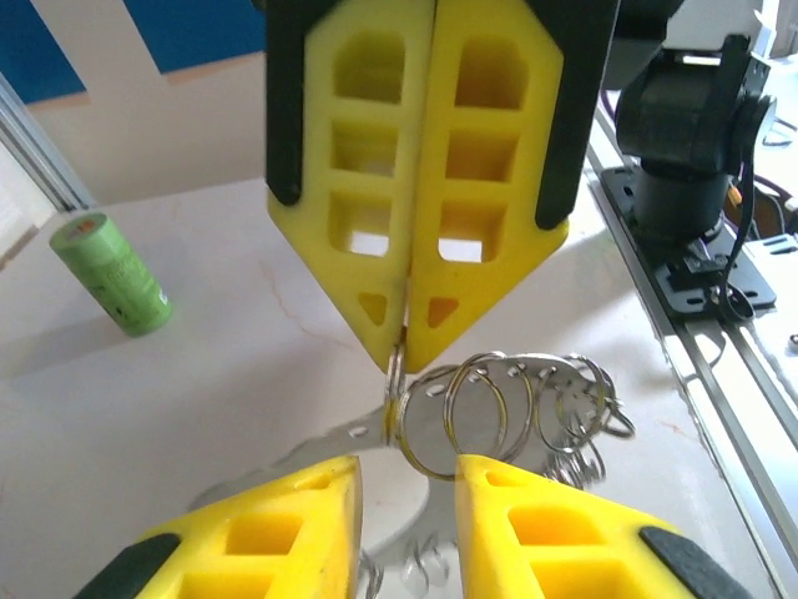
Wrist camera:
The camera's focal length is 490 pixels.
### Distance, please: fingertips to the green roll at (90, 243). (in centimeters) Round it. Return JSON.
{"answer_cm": 39}

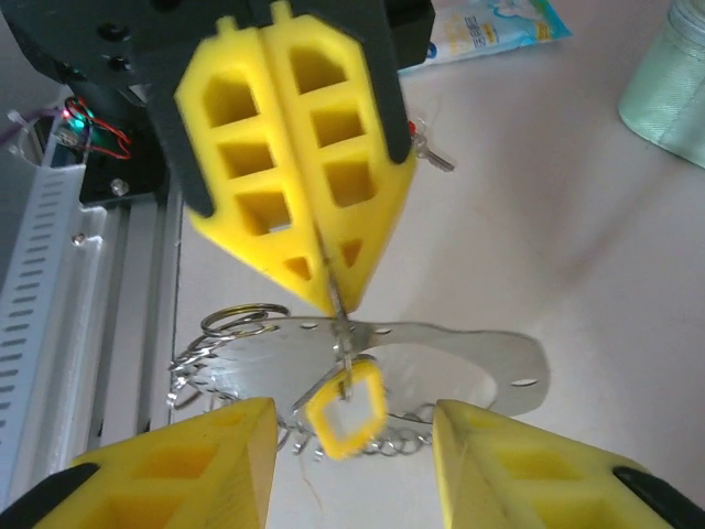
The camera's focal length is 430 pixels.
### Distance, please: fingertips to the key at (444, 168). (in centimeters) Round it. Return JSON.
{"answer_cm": 28}

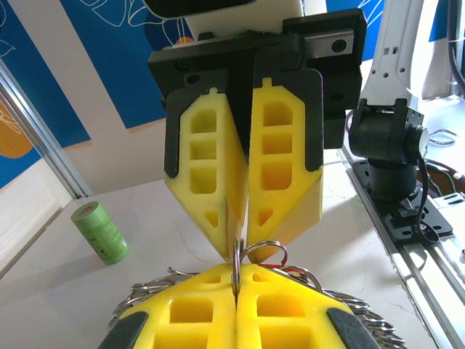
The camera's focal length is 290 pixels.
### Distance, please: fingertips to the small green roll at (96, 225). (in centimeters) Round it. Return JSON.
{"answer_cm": 43}

